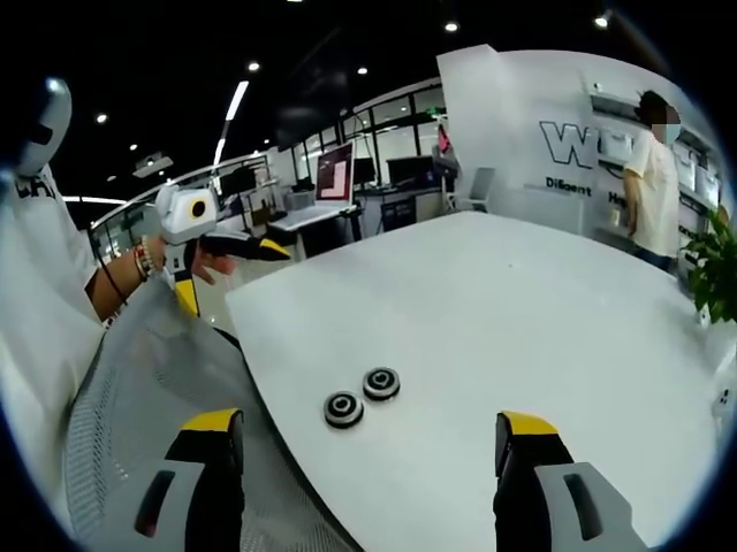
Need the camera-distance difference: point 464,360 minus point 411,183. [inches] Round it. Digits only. -83
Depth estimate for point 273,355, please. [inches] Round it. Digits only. 14
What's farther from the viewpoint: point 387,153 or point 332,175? point 387,153
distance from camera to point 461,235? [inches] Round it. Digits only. 31
